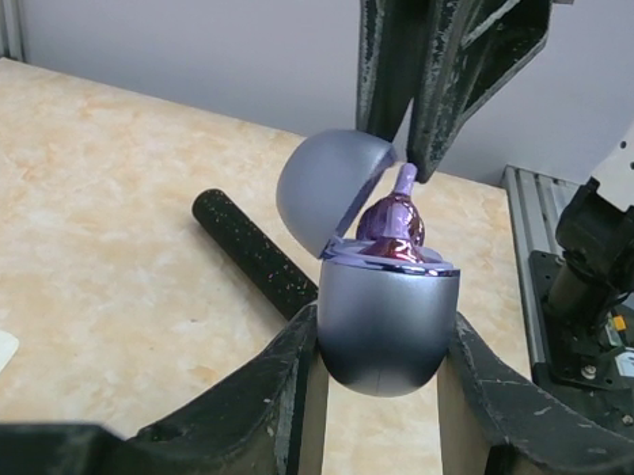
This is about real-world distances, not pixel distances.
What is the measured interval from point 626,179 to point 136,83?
68.8 cm

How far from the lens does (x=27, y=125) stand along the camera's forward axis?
711mm

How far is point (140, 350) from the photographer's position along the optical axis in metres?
0.475

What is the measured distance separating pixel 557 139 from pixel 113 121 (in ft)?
1.949

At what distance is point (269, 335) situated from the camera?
509mm

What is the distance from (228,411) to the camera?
8.3cm

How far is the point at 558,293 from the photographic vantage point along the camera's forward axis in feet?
1.849

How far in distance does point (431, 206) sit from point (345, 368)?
0.633 meters

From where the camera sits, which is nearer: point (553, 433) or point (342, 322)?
point (553, 433)

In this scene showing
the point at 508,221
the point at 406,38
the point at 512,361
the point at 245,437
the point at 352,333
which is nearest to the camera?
the point at 245,437

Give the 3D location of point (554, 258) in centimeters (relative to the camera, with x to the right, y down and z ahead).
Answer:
(27.6, 2.4, 65.5)

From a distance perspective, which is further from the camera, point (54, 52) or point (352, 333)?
point (54, 52)

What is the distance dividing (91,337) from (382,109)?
390 mm

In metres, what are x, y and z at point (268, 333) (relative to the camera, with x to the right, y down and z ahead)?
(-0.041, 0.083, 0.511)

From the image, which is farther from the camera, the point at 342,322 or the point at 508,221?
the point at 508,221

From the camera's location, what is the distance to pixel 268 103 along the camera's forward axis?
862mm

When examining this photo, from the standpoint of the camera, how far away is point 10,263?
1.737 feet

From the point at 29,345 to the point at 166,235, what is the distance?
6.66 inches

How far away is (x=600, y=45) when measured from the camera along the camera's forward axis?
2.385 ft

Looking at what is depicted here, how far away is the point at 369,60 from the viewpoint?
0.154 meters

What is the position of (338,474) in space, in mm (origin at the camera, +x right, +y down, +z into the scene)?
(16, 168, 413)

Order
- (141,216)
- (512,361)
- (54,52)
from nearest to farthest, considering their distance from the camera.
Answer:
(512,361)
(141,216)
(54,52)

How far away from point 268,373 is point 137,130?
0.695 meters
